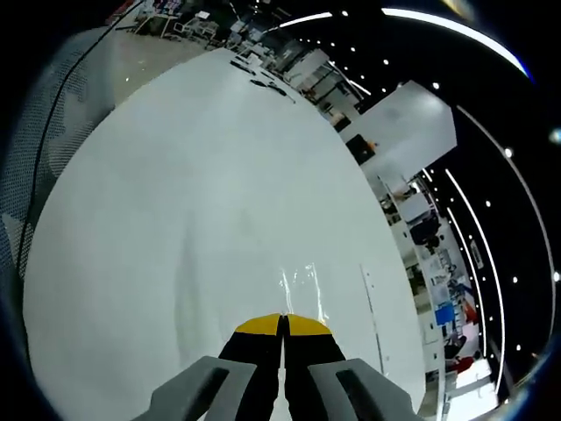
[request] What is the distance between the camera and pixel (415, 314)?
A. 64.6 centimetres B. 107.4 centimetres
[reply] A.
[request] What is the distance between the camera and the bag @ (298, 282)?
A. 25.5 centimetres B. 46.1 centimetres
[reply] A.
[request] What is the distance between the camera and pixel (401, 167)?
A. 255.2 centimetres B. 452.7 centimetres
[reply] A.
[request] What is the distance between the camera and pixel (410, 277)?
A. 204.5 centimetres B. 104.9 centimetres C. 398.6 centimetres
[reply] C.
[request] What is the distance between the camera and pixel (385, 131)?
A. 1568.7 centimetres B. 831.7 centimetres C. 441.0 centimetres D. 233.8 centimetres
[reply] D.
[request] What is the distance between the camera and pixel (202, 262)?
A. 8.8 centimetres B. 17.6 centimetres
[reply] B.
